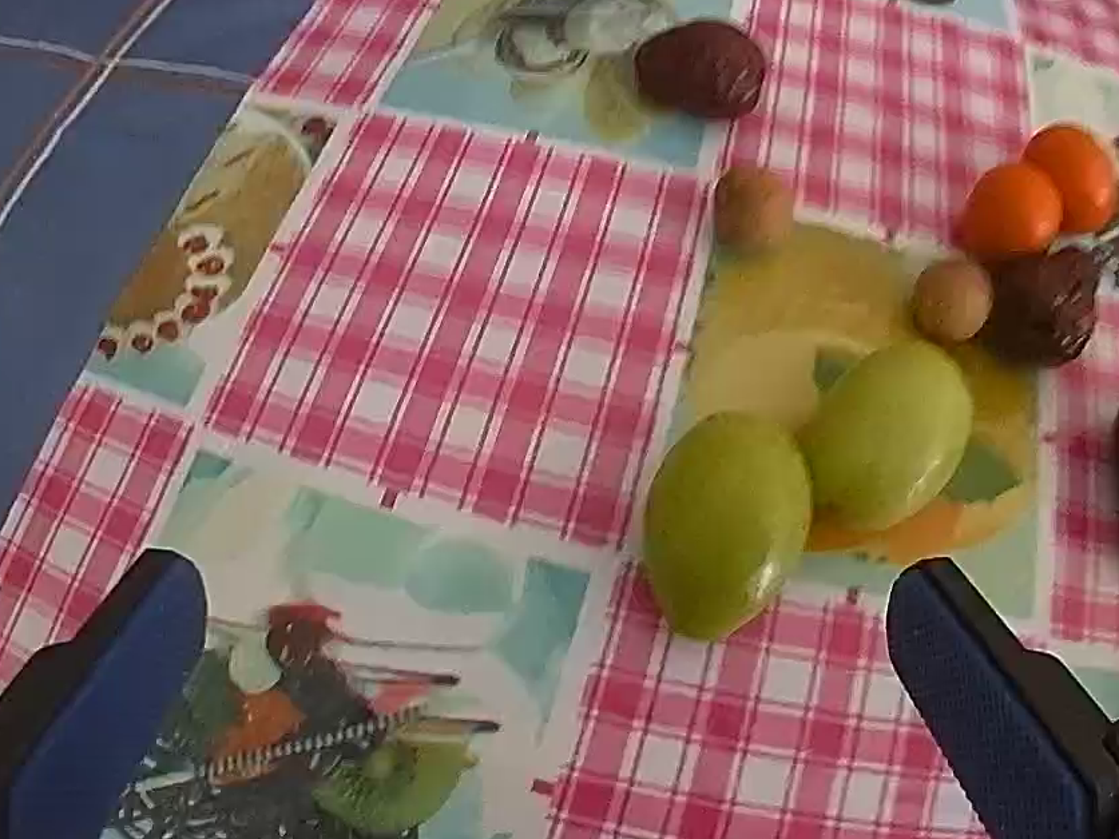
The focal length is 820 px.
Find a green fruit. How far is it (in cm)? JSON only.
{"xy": [729, 507], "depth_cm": 17.3}
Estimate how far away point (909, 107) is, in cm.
28.1
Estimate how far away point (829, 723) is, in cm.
17.5
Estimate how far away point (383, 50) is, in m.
0.297
